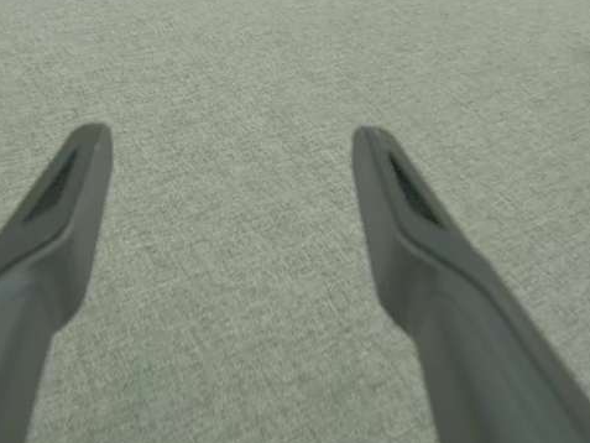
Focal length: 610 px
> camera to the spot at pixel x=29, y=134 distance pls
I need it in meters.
0.191 meters
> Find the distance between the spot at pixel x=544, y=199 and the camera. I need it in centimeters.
22.2 centimeters
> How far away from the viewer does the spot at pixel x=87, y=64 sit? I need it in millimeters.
228 millimeters
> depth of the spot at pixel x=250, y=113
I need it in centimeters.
22.3 centimeters
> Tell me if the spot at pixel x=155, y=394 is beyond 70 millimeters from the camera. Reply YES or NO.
YES
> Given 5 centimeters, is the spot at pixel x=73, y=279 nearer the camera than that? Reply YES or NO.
NO
